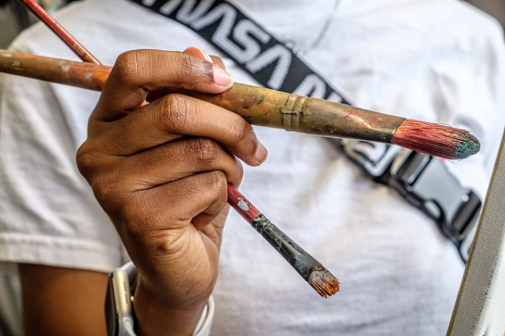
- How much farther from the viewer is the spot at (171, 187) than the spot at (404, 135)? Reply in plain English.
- Something like 40mm.
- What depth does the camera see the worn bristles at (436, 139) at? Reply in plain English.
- It's roughly 233mm from the lens.
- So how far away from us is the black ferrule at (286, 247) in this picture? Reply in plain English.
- Approximately 256mm.
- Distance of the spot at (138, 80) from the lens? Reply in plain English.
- That's 265mm.
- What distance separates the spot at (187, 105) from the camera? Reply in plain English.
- The camera is 264mm from the spot at (187, 105).
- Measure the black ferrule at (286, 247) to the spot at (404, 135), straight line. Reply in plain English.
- I'd say 68mm.
